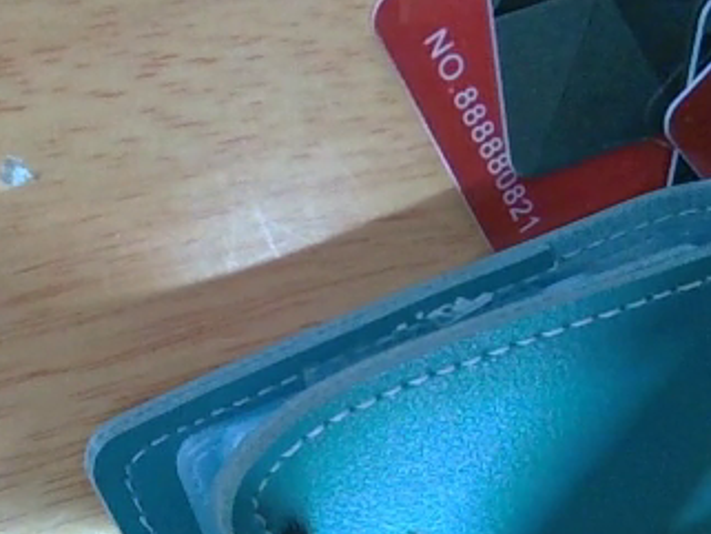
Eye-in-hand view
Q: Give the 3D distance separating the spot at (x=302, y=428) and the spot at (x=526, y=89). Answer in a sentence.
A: The segment joining the spot at (x=302, y=428) and the spot at (x=526, y=89) has a length of 43 mm.
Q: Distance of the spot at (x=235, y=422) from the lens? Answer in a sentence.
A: The range from the camera to the spot at (x=235, y=422) is 93 mm.
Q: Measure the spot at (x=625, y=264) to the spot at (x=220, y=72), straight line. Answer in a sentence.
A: The spot at (x=625, y=264) and the spot at (x=220, y=72) sit about 50 mm from each other.
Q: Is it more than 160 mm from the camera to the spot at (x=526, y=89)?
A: no
